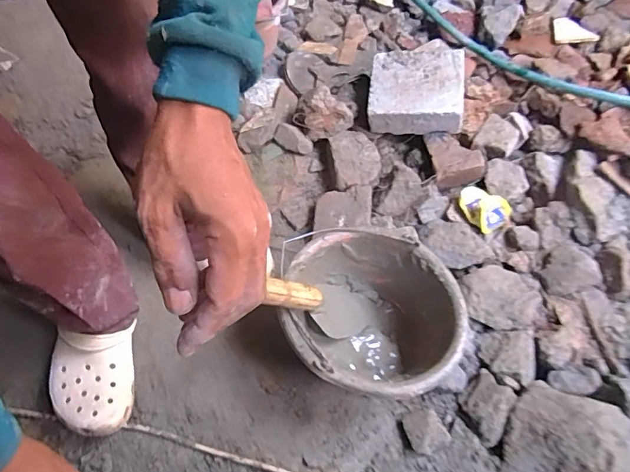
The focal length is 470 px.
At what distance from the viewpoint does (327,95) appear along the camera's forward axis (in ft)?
3.022

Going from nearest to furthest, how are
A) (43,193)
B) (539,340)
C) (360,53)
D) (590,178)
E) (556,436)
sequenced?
(43,193)
(556,436)
(539,340)
(590,178)
(360,53)

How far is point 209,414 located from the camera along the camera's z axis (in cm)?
68.8

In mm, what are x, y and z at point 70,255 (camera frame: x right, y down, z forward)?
(-294, 23, 563)

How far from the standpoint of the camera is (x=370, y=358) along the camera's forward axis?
0.705 meters

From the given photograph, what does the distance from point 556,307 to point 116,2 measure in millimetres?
747

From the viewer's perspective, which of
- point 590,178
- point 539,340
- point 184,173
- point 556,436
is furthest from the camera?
point 590,178

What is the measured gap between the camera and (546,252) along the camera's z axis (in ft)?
2.654

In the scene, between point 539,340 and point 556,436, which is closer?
point 556,436

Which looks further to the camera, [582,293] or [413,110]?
[413,110]

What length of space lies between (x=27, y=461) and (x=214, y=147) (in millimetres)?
318

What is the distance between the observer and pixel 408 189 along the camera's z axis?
2.897 ft

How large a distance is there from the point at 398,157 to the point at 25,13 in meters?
0.905

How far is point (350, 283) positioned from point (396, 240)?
0.115 meters

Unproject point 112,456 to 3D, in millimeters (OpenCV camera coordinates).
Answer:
(-281, 307, 651)

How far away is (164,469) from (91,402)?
139 mm

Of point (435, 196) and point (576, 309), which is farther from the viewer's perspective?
point (435, 196)

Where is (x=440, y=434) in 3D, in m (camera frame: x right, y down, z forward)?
(0.180, 0.285, 0.673)

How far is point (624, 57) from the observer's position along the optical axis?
36.66 inches

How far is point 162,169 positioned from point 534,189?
803 millimetres

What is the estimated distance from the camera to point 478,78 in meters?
1.002

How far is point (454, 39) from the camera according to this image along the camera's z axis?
1068 mm

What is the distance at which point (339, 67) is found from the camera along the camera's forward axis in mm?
1027
